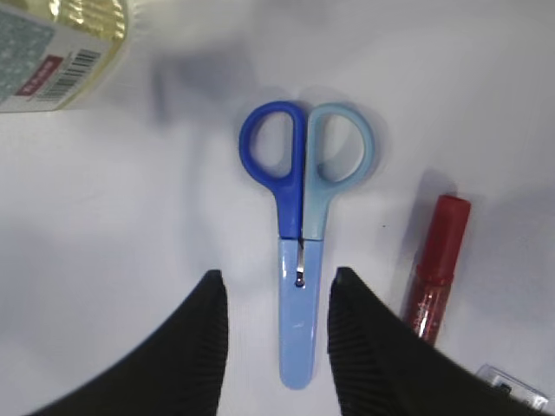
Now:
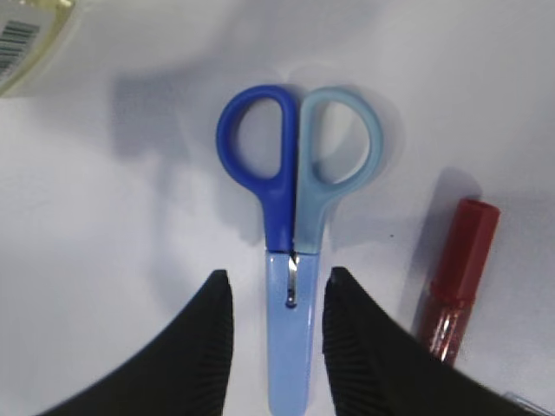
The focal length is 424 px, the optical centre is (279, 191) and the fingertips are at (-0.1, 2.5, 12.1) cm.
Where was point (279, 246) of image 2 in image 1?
[289, 233]
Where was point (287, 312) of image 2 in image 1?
[296, 290]
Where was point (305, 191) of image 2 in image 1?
[311, 188]
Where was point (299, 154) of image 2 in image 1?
[307, 157]
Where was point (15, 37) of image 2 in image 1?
[83, 62]
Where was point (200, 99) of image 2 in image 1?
[225, 112]
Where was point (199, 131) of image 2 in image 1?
[224, 138]
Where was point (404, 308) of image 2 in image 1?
[395, 287]
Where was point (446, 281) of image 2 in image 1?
[429, 264]
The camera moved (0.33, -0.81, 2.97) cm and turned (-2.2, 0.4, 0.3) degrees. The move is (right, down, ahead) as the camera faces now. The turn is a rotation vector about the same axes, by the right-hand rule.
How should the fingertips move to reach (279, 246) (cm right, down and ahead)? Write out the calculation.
Match in image 1: (289, 233)
Lens distortion: small
With the camera's turn undone = (289, 233) rotated by (2.2, -0.4, -0.3) degrees = (286, 217)
Disparity in y = 217 - 246 = -29 px
Pixels from centre = 217 - 191 = 26 px
Depth = (focal length * move down - pixels from centre * move ahead) / disparity = (424 * (-0.81) - 26 * 2.97) / (-29) = (-343.44 - 77.22) / (-29) = -420.66 / (-29) = 14.5 cm
Right of the camera = (x - centre x) * depth / focal length = (279 - 279) * 14.5 / 424 = 0.0 cm
Down from the camera = (y - centre y) * depth / focal length = (246 - 191) * 14.5 / 424 = 1.9 cm
Offset = (right, down, depth) - fingertips = (0.0, 1.9, 14.5) - (-0.1, 2.5, 12.1) = (0.1, -0.6, 2.4) cm
Between the fingers? no
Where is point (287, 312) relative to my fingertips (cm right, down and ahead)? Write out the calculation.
Match in image 1: (296, 290)
Lens distortion: small
With the camera's turn undone = (296, 290) rotated by (2.2, -0.4, -0.3) degrees = (293, 273)
Disparity in y = 273 - 312 = -39 px
Pixels from centre = 273 - 191 = 82 px
Depth = (focal length * move down - pixels from centre * move ahead) / disparity = (424 * (-0.81) - 82 * 2.97) / (-39) = (-343.44 - 243.54) / (-39) = -586.98 / (-39) = 15.1 cm
Right of the camera = (x - centre x) * depth / focal length = (287 - 279) * 15.1 / 424 = 0.3 cm
Down from the camera = (y - centre y) * depth / focal length = (312 - 191) * 15.1 / 424 = 4.3 cm
Offset = (right, down, depth) - fingertips = (0.3, 4.3, 15.1) - (-0.1, 2.5, 12.1) = (0.4, 1.8, 3.0) cm
Between the fingers? no
